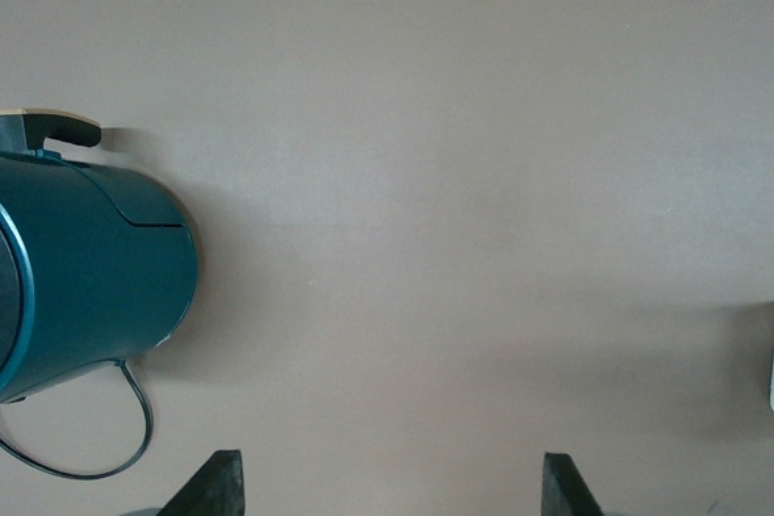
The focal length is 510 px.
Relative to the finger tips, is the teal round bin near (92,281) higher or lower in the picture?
Higher.

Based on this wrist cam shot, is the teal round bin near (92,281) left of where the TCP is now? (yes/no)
Yes.

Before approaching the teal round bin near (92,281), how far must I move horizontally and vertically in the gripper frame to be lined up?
Left: 256 millimetres, then up: 50 millimetres.

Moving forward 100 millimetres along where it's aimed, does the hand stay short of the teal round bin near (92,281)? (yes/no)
Yes.

